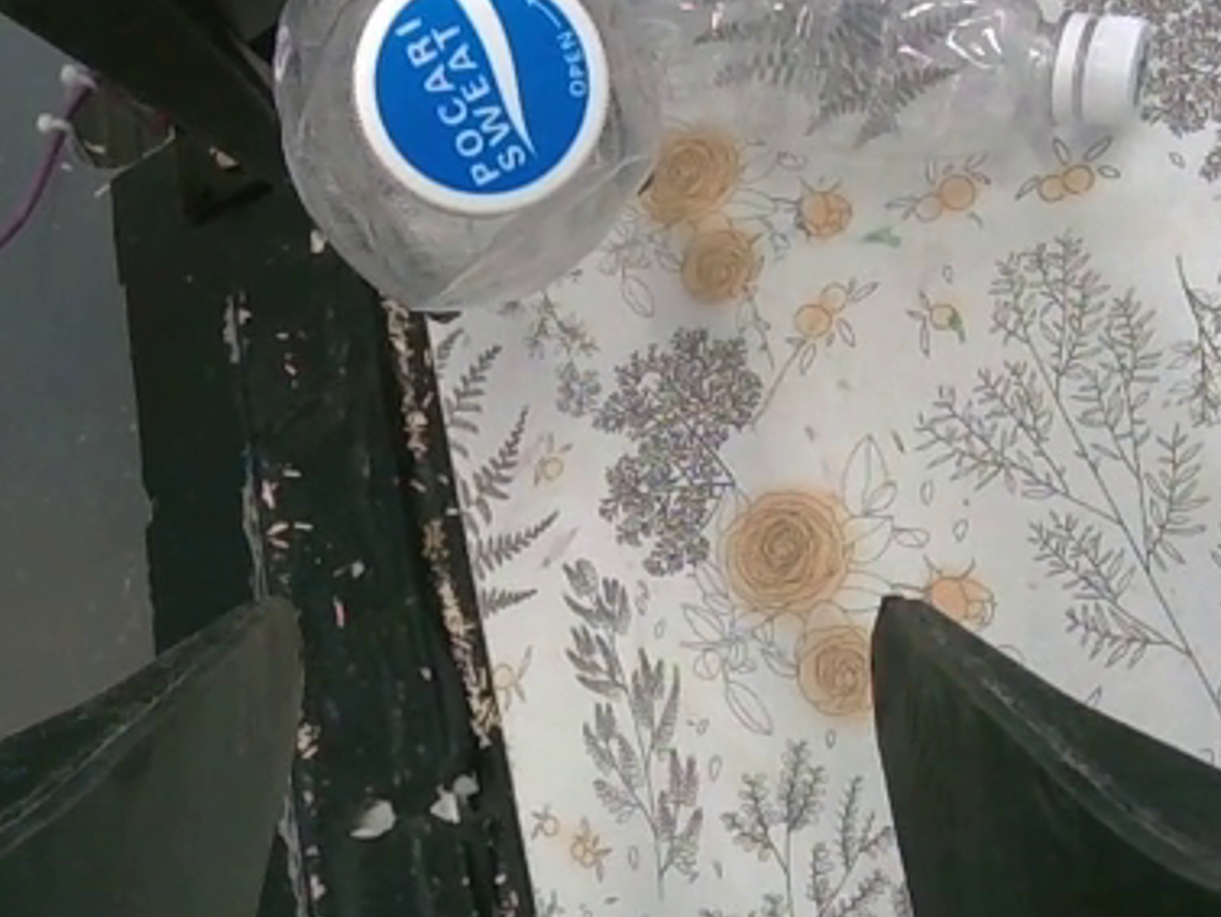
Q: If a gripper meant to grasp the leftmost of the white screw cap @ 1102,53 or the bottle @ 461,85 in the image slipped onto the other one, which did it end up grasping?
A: the white screw cap
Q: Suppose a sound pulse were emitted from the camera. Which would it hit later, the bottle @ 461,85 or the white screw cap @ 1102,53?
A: the white screw cap
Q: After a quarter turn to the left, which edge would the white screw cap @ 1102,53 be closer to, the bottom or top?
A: top
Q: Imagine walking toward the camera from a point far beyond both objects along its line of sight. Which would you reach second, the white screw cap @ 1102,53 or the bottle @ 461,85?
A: the bottle
